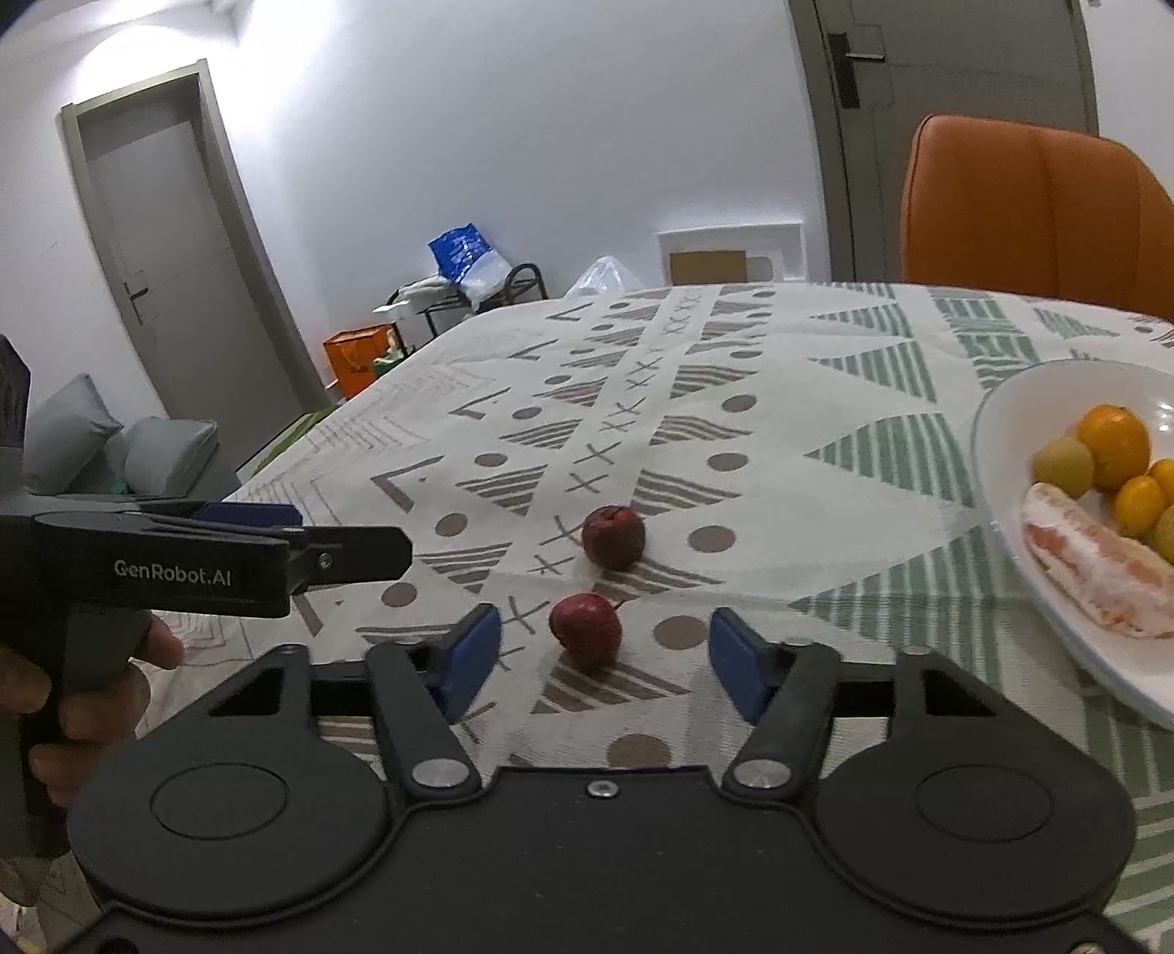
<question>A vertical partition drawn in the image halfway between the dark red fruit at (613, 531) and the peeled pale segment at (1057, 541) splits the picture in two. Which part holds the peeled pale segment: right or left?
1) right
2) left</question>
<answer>1</answer>
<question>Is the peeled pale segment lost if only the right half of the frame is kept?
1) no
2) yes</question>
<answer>1</answer>
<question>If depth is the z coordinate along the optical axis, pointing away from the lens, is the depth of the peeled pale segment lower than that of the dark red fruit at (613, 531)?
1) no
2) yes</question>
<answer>2</answer>
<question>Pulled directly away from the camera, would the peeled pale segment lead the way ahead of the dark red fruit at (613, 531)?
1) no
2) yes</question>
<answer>1</answer>
